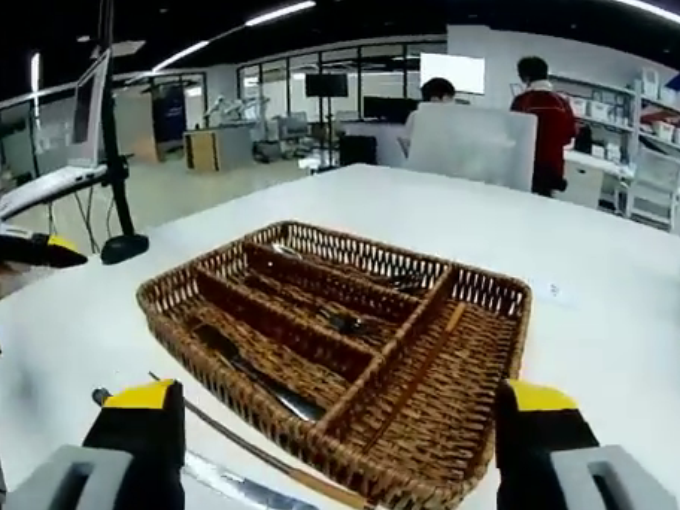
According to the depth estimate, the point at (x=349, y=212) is 0.65 m from the camera.
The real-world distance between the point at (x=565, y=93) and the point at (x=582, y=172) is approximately 2.72 m.
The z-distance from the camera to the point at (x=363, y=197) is 0.75 m.
